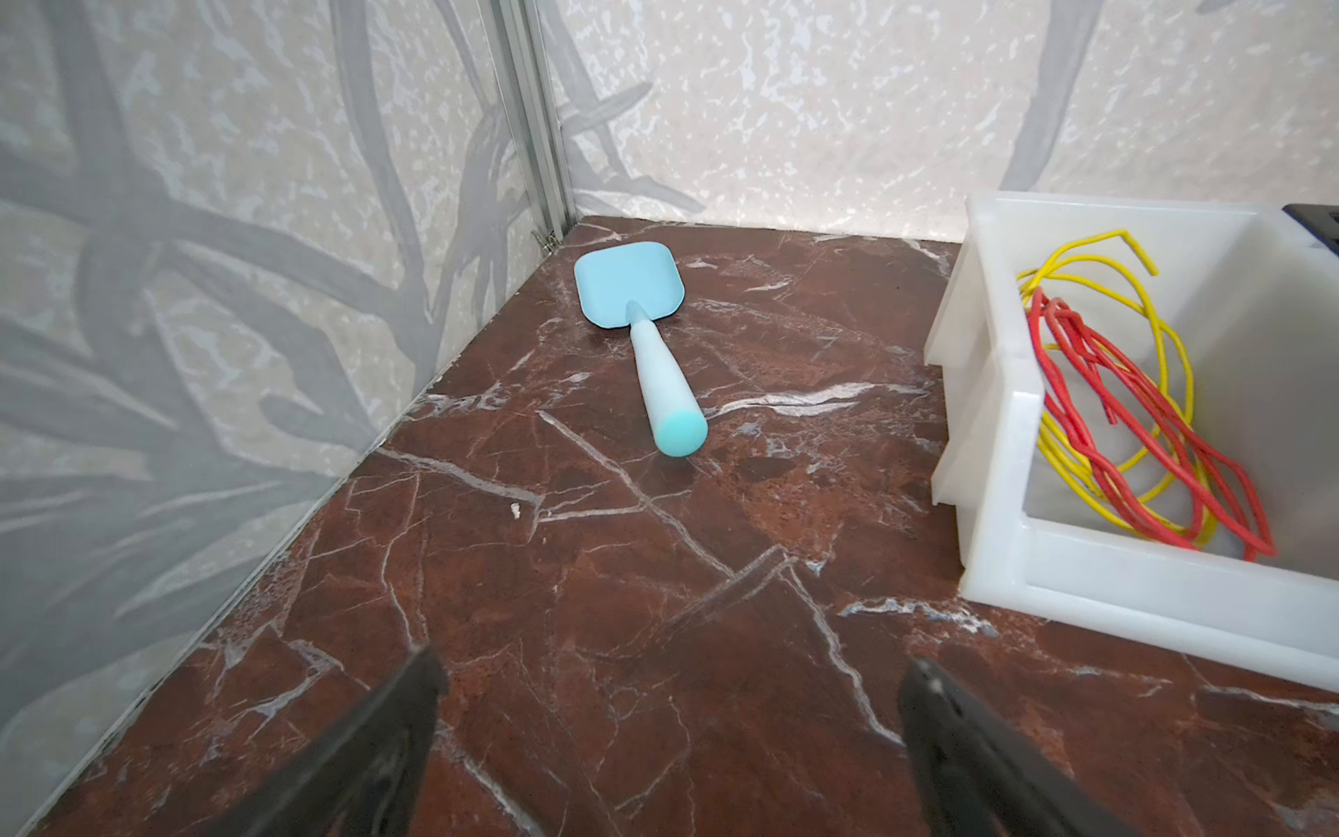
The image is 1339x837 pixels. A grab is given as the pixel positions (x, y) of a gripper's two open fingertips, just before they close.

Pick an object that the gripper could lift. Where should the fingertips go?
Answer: [[615, 351], [674, 337]]

